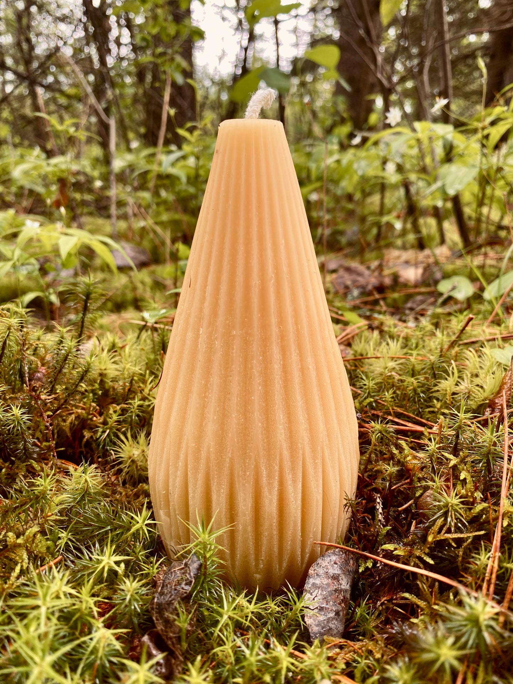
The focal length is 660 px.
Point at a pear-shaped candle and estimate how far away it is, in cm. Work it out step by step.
Pixel: (255, 374)
Edge pixels: (248, 121), (255, 586)
Apparent size = √((255 - 248)² + (586 - 121)²) = 465 px
True size ≈ 15.6 cm
Depth = focal length · true size / apparent size = 660 · 15.6 / 465 = 22.1 cm
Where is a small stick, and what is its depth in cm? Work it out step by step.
Pixel: (499, 523)
Edge pixels: (489, 597), (503, 390)
Apparent size = √((503 - 489)² + (597 - 390)²) = 207 px
True size ≈ 6.3 cm
Depth = focal length · true size / apparent size = 660 · 6.3 / 207 = 20.1 cm
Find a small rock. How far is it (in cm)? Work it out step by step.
Pixel: (329, 593)
Edge pixels: (319, 638), (338, 548)
Apparent size = √((338 - 319)² + (638 - 548)²) = 92 px
True size ≈ 3.0 cm
Depth = focal length · true size / apparent size = 660 · 3.0 / 92 = 21.5 cm
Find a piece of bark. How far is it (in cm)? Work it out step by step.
Pixel: (167, 613)
Edge pixels: (159, 675), (180, 560)
Apparent size = √((180 - 159)² + (675 - 560)²) = 117 px
True size ≈ 3.4 cm
Depth = focal length · true size / apparent size = 660 · 3.4 / 117 = 19.2 cm
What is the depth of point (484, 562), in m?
0.198
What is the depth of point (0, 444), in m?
0.253
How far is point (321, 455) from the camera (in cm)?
22.8
